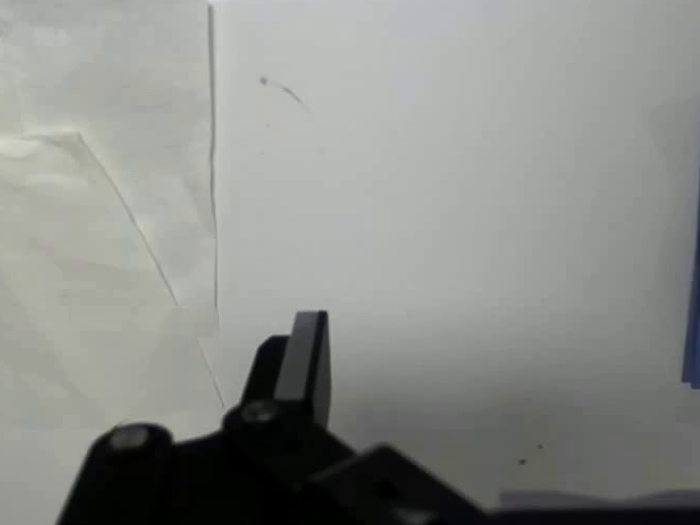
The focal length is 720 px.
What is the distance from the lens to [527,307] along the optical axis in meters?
0.384

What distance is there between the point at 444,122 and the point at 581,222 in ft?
0.294

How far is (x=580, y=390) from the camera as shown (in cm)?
42.4

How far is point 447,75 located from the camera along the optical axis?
11.93 inches

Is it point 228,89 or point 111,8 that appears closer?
point 111,8

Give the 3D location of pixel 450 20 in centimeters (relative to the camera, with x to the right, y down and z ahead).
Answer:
(4.1, -9.9, 28.8)

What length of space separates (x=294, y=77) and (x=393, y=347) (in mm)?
168

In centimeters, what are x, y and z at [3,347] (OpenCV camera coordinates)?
(-19.3, 4.7, 41.0)

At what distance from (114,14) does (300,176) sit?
0.341 ft

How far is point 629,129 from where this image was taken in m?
0.316

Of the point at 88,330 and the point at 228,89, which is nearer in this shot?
the point at 228,89

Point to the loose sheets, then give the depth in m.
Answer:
(23,217), 0.353 m

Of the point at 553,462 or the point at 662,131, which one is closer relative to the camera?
the point at 662,131

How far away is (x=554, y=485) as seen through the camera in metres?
0.484

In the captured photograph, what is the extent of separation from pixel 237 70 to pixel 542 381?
250 mm

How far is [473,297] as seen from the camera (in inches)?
14.94

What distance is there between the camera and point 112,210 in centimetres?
34.8

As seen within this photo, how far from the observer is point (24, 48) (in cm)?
29.8
